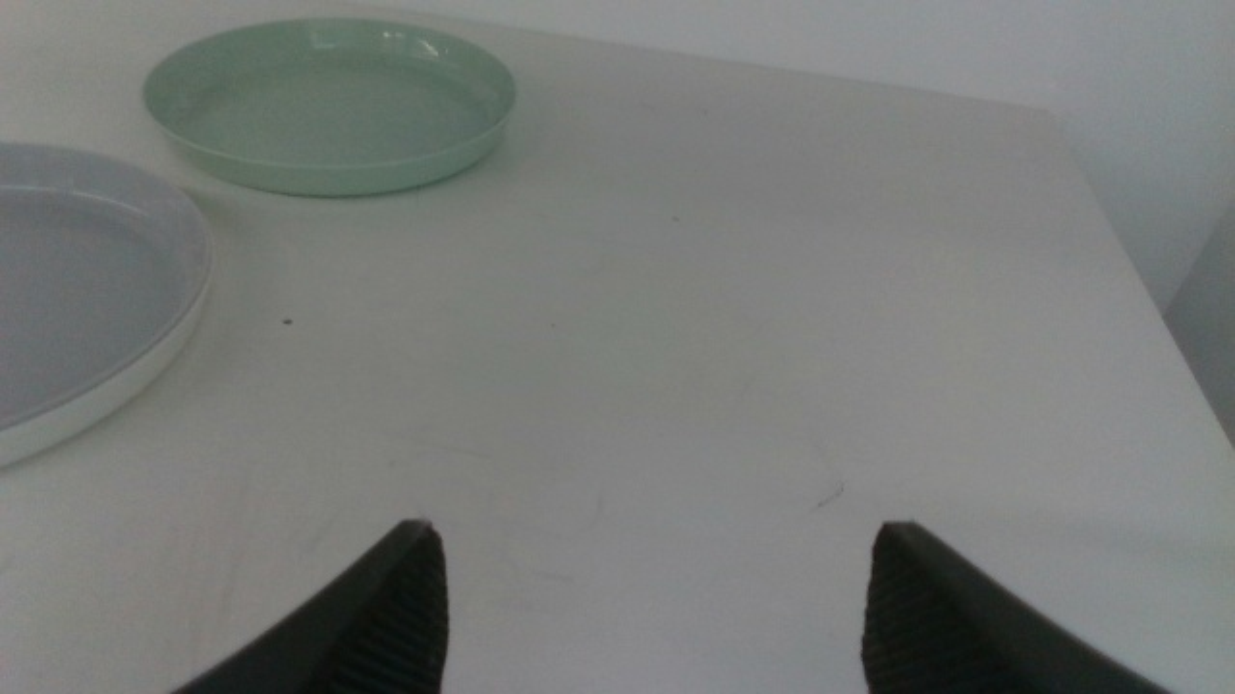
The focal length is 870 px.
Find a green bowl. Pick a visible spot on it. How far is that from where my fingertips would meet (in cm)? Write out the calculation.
Where the fingertips would meet: at (666, 577), depth ≈ 11.9 cm
Green bowl: at (330, 101), depth ≈ 47.9 cm
Forward = object depth − fingertip depth = 47.9 − 11.9 = 36.0 cm
Right of the fingertips ≈ -16.3 cm
Down from the fingertips ≈ -16.5 cm
Distance = √(forward² + right² + down²) = √(36.0² + (-16.3)² + (-16.5)²) = 42.8 cm
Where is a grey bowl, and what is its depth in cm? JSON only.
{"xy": [80, 290], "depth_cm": 33.3}
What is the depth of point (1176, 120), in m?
0.583
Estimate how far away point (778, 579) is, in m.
0.266
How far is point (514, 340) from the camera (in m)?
0.341
